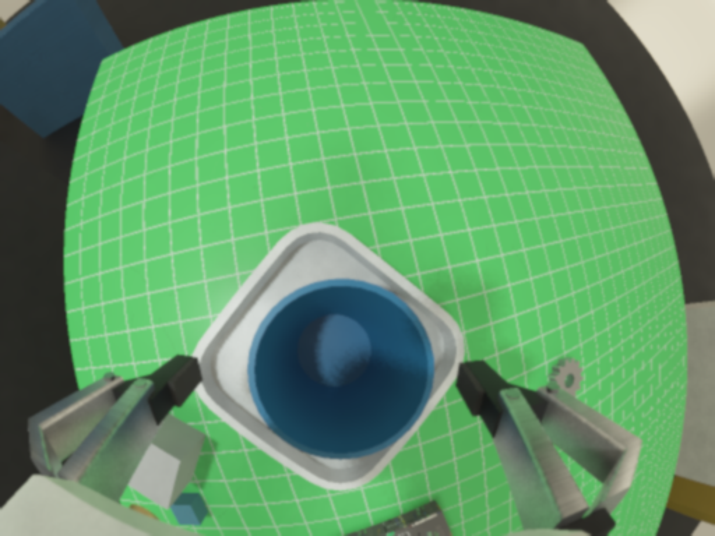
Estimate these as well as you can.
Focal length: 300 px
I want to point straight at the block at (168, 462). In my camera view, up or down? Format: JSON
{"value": "down"}

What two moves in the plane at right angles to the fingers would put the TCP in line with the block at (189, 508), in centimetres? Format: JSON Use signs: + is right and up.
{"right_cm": -11.2, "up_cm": -14.6}

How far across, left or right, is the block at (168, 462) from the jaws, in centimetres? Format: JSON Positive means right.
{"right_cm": -10.2}

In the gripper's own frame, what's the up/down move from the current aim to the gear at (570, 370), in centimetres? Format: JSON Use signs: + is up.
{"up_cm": -7.2}

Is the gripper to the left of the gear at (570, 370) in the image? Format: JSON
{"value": true}

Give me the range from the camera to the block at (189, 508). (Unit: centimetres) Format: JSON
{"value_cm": 14.4}

